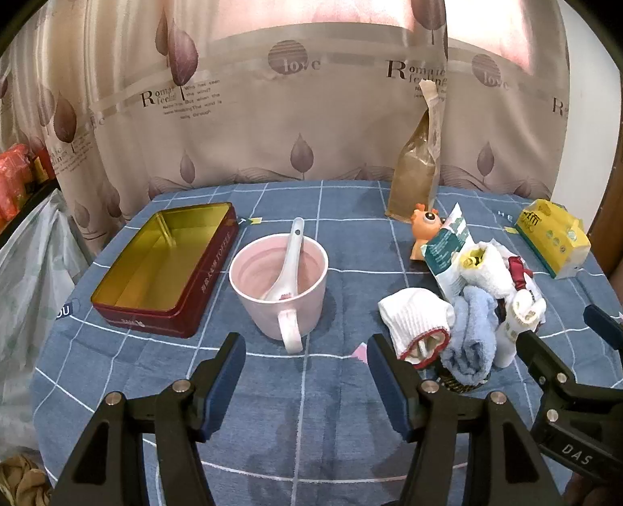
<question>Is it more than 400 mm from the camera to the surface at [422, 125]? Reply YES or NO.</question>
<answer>NO.</answer>
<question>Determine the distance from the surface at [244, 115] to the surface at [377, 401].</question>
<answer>535 mm.</answer>
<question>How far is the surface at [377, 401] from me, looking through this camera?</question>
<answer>189 mm.</answer>
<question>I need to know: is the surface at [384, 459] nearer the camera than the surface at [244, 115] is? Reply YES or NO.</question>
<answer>YES.</answer>
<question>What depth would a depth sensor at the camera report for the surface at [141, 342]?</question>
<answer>244 mm.</answer>
